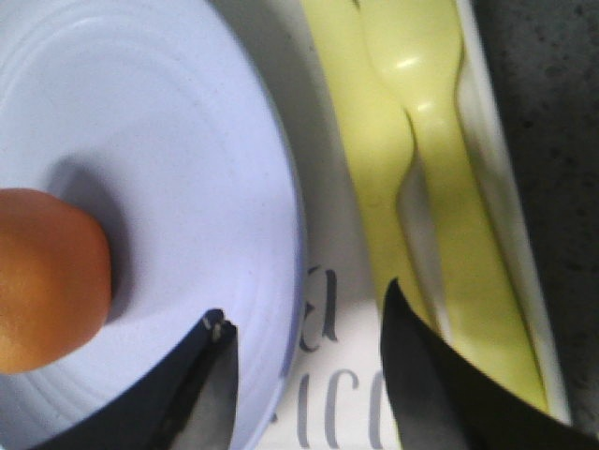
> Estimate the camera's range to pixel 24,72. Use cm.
22.2 centimetres
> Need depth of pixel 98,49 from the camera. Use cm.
19.8 centimetres
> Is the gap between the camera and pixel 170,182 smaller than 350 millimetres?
Yes
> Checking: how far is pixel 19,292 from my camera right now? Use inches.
6.4 inches
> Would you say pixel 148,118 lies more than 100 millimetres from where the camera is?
Yes
